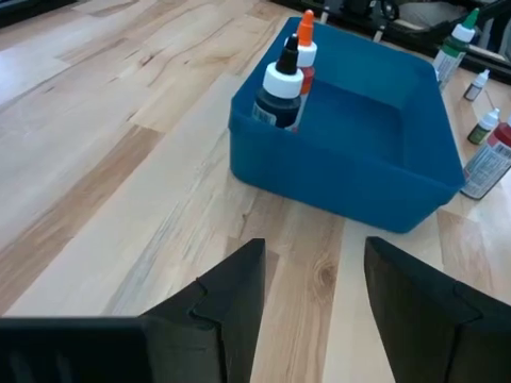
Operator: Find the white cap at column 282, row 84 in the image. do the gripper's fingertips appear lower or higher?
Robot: Lower.
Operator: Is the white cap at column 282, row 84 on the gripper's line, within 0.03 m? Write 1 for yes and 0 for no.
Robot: 0
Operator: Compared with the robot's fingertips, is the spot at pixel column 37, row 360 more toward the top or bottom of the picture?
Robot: Bottom.
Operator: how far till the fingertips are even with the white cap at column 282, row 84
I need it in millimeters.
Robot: 152 mm.
